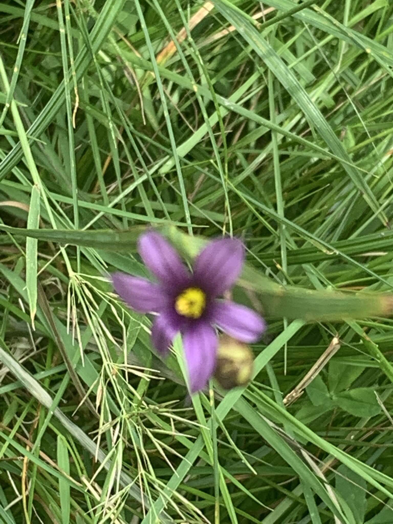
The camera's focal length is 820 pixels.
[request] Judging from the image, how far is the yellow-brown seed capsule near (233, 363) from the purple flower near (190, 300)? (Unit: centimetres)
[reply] Somewhere around 1.1 centimetres.
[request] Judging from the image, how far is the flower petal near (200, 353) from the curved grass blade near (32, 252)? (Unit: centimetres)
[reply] Somewhere around 4.8 centimetres.
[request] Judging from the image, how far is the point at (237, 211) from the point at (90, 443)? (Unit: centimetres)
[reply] Somewhere around 5.7 centimetres.
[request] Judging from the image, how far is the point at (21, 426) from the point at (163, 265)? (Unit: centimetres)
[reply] Somewhere around 9.3 centimetres.
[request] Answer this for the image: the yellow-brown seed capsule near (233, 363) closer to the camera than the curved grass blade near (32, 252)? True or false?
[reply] True.
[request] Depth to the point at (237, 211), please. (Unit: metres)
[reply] 0.177 metres.
